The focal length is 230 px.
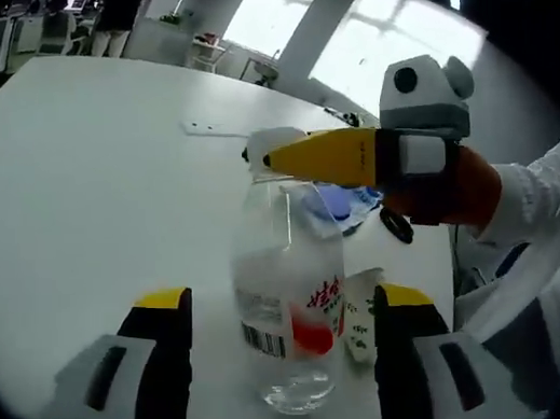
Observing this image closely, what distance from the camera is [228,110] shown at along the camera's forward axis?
1.803 feet

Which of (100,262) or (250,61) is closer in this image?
(100,262)

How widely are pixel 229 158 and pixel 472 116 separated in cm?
253.9

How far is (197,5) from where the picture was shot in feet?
12.21

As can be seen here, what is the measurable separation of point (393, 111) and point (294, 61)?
323.2 cm

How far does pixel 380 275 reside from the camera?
199 millimetres

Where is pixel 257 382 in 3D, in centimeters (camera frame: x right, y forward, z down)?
(-1.7, 13.4, 13.2)

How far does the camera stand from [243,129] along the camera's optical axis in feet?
1.61

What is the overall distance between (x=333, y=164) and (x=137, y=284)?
0.550 feet

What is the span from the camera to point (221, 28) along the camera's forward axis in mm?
3452

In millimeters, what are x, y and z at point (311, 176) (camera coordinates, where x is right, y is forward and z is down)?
(13, 92, -14)

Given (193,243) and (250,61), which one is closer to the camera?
(193,243)

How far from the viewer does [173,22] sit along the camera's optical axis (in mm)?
2177

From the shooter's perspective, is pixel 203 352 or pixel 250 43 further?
pixel 250 43

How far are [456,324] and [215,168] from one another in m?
0.53

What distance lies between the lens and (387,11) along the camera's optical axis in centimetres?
176.8

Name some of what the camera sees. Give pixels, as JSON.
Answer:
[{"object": "bench", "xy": [71, 203]}]

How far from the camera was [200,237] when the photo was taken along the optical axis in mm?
220
